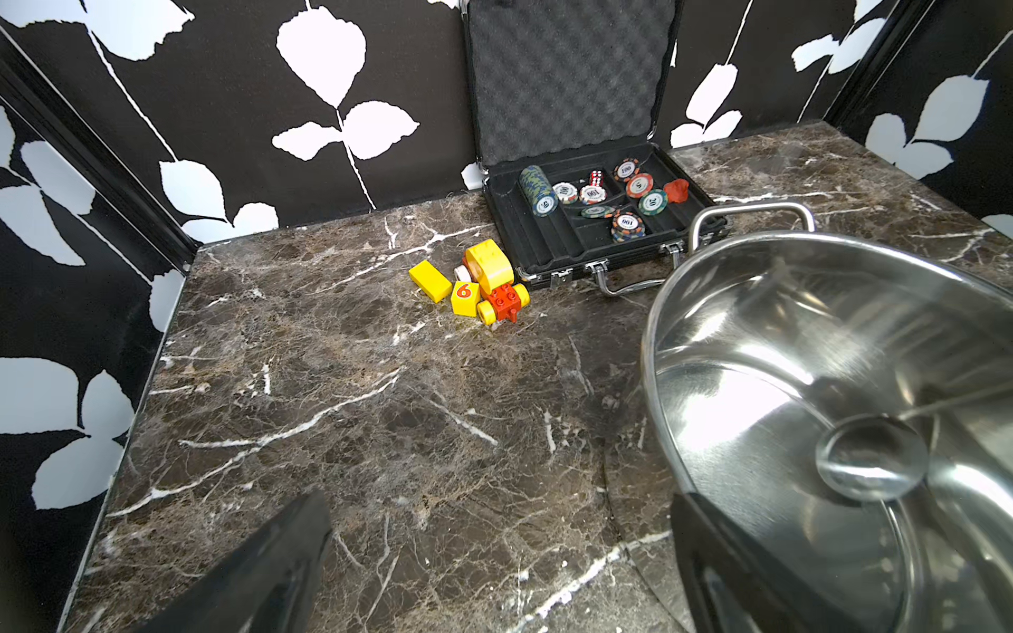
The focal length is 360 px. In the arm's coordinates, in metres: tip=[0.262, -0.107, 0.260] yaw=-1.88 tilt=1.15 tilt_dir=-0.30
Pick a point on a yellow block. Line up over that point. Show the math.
Yellow block: at (434, 284)
Spot straight below the gripper: (508, 581)
Offset right in the picture ~ -0.088 m
Offset up in the picture ~ 0.289 m
Picture right, in the arm's axes = (cos(yaw), sin(yaw)) = (cos(-1.88), sin(-1.88)) = (-0.304, -0.953)
Picture up, in the arm's axes = (-sin(yaw), cos(yaw)) = (0.953, -0.304)
Move = offset right * picture right + offset up * picture up = -0.088 * (-0.304, -0.953) + 0.289 * (0.953, -0.304) = (0.302, -0.004) m
Target = tip + move = (0.262, -0.107) + (0.302, -0.004) = (0.564, -0.111) m
Distance to move = sqrt(0.302**2 + (-0.004)**2) = 0.302 m
Lined up already (within 0.02 m)? 0.302 >= 0.02, so no
